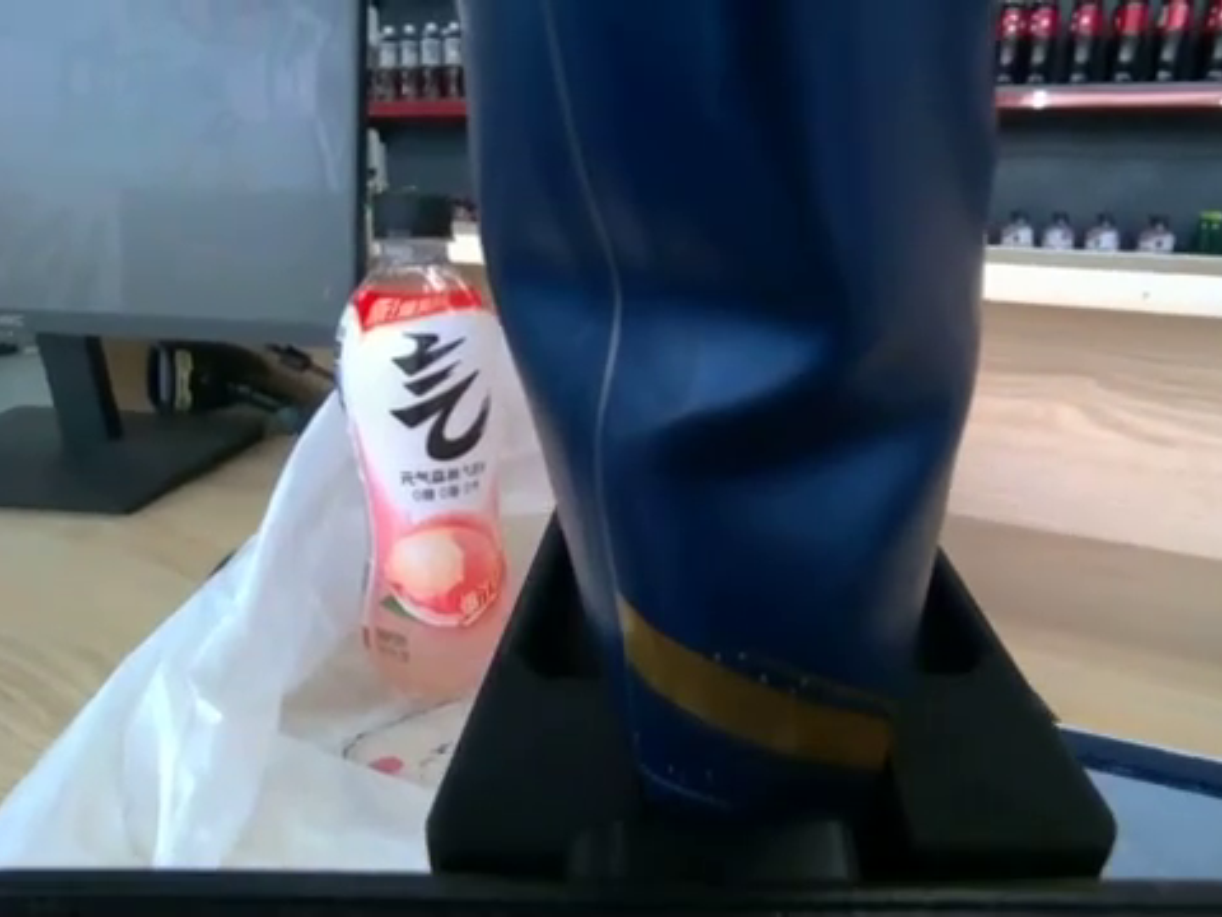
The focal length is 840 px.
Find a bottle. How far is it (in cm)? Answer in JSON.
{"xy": [418, 340], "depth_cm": 32.4}
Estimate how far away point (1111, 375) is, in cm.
50.9
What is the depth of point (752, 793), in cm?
6.7
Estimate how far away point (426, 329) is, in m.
0.33
